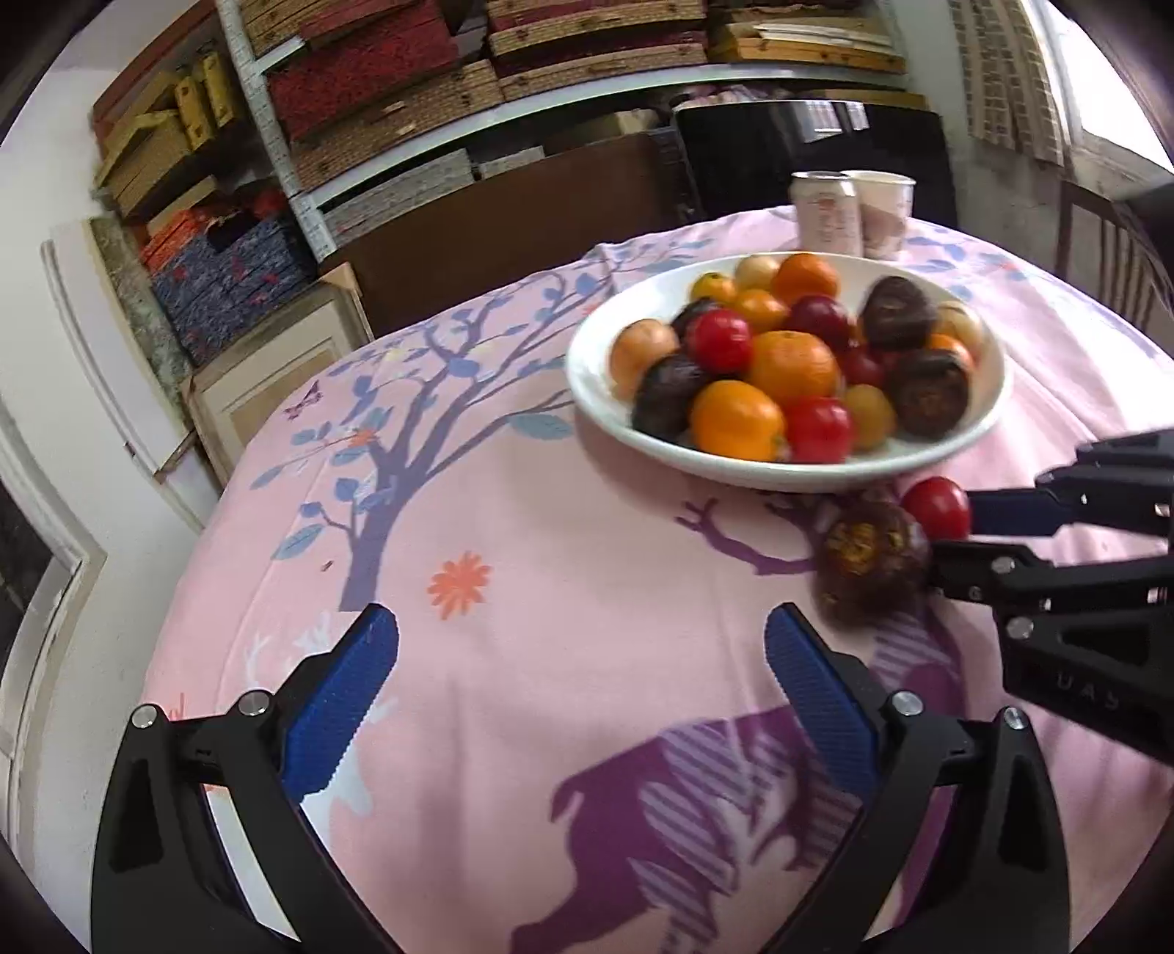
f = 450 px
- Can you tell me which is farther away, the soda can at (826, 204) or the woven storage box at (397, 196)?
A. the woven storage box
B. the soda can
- A
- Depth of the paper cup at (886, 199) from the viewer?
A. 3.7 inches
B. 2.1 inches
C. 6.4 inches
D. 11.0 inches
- D
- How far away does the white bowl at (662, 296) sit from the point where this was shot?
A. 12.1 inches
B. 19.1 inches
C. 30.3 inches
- A
